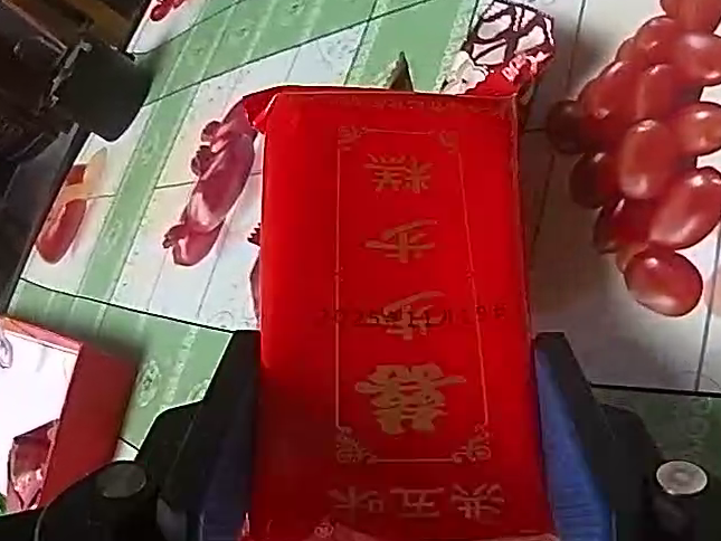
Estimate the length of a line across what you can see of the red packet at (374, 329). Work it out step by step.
Physical span ≈ 4.7 cm
Opposite edges: (261, 333), (529, 325)
Span in pixels = √((529 - 261)² + (333 - 325)²) = 268 px
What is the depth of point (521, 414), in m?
0.110
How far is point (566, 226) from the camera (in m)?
0.166
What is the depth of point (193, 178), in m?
0.327
